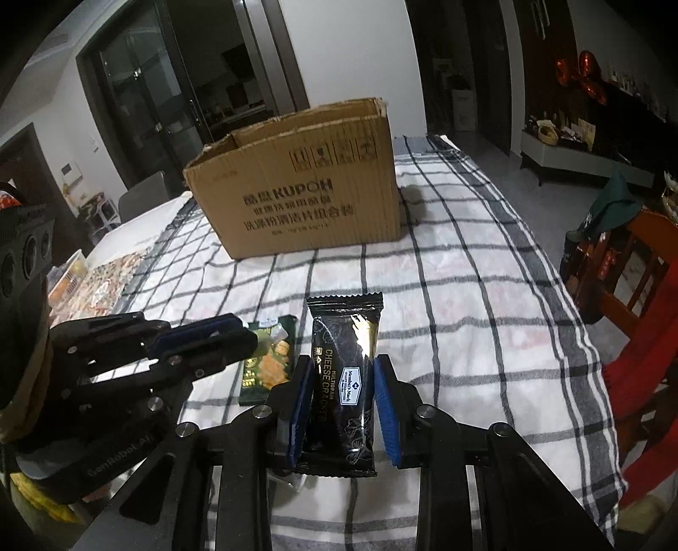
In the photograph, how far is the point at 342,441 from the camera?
0.102 meters

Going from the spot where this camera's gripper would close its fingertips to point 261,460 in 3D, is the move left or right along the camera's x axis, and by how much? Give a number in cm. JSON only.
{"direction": "left", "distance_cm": 2.4}

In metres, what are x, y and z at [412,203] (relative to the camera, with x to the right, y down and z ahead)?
(0.100, -0.127, 0.351)

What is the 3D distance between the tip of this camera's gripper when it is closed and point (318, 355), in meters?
0.014

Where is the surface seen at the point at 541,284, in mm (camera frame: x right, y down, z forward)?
(205, -8, 214)

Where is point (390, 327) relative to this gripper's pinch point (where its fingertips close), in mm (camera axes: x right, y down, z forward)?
(41, -5, 98)

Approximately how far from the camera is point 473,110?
94.65 inches

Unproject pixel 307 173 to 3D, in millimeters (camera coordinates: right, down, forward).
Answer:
(-36, -117, 240)

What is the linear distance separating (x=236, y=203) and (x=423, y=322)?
23.8cm

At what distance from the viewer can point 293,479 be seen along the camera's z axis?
15.4 centimetres

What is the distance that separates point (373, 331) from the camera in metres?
0.128

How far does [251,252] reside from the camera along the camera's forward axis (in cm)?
33.4

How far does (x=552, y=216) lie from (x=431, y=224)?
67.84 inches

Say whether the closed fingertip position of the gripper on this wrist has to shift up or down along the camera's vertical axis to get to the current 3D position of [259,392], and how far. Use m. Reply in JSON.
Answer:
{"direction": "down", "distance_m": 0.049}

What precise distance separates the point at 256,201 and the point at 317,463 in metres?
0.261

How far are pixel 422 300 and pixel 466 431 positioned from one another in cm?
17.7

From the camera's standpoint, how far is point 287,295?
282mm

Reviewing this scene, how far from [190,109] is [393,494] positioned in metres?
1.907

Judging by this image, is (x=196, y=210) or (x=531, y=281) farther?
(x=196, y=210)

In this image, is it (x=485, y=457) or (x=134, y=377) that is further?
(x=134, y=377)

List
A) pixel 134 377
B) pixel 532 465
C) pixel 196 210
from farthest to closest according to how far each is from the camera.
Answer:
1. pixel 196 210
2. pixel 134 377
3. pixel 532 465

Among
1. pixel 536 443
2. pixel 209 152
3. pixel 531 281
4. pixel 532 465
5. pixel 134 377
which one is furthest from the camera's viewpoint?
pixel 209 152

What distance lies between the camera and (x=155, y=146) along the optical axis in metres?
1.305

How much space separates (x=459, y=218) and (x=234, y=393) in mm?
330

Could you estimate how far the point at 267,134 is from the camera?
33.2 cm

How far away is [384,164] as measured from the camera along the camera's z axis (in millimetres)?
226

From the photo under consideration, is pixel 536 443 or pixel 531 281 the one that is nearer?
pixel 536 443
